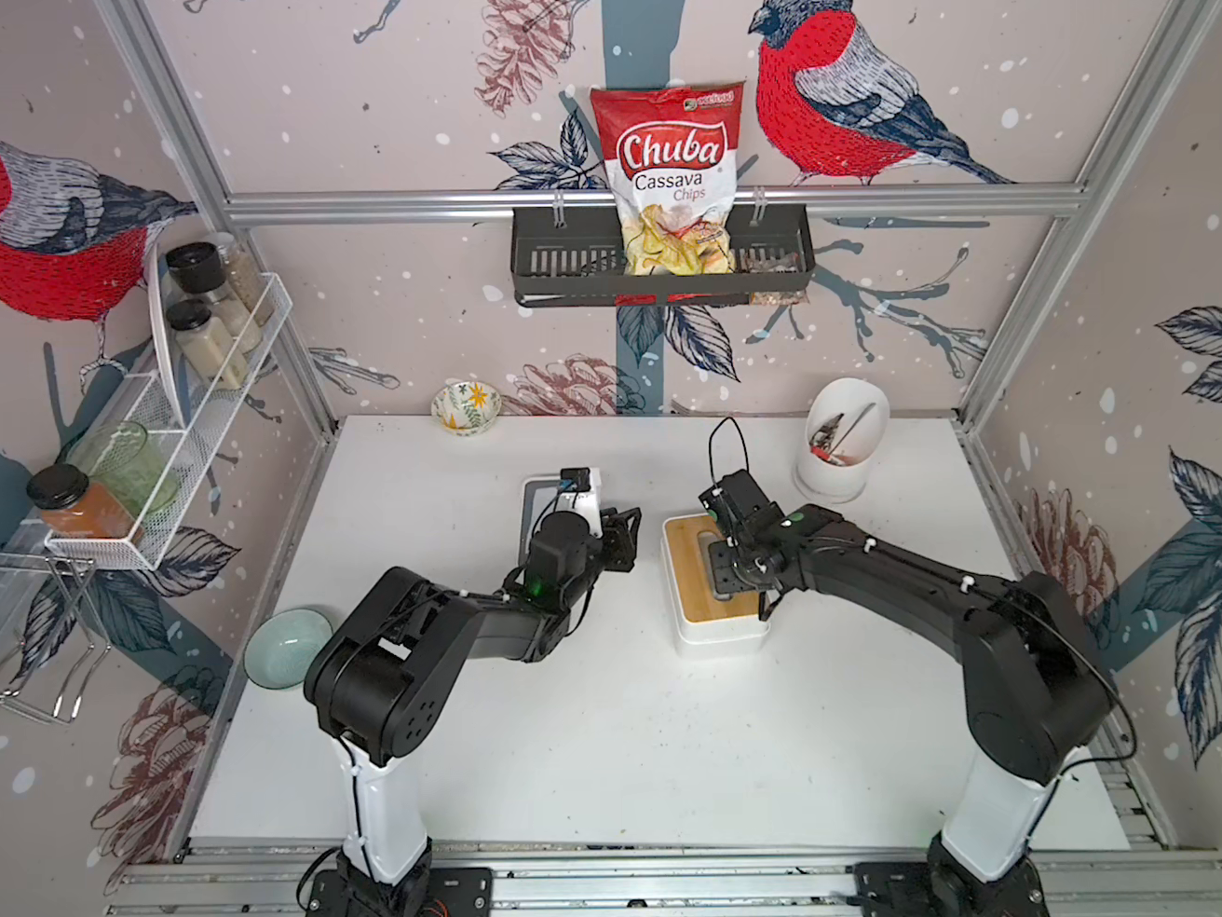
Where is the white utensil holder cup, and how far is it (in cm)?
(848, 423), 105.7 cm
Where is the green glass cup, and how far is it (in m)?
(119, 458), 0.713 m
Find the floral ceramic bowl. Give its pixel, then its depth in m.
(464, 407), 1.223 m
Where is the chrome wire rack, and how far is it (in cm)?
(22, 628), 65.6 cm
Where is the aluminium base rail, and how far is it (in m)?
(232, 901), 0.757 m
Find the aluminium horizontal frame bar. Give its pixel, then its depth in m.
(914, 202), 0.961 m
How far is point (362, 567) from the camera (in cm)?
103.8
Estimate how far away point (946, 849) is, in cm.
65.2
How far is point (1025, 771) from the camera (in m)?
0.492
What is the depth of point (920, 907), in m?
0.734
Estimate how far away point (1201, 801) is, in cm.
81.3
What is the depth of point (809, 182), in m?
0.967
